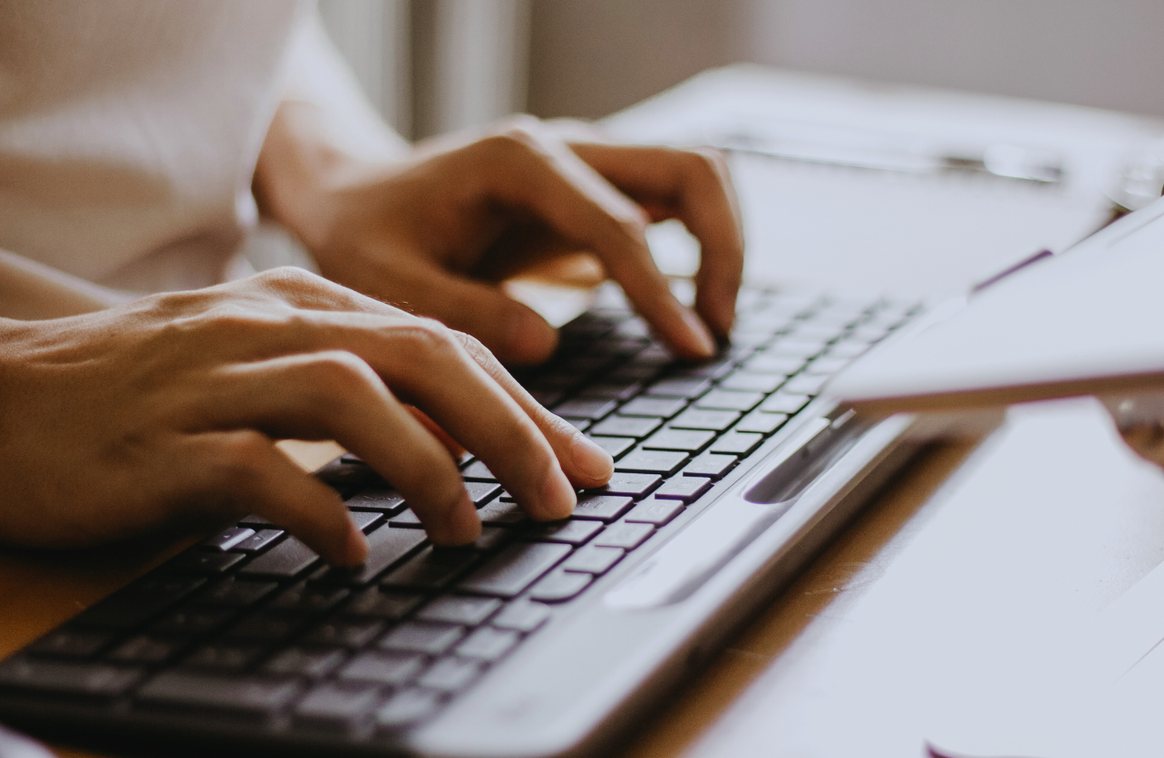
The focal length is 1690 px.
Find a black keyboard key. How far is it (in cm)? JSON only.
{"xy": [220, 693], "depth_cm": 32.1}
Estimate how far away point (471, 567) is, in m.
0.35
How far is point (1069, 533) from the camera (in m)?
0.40
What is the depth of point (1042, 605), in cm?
37.1
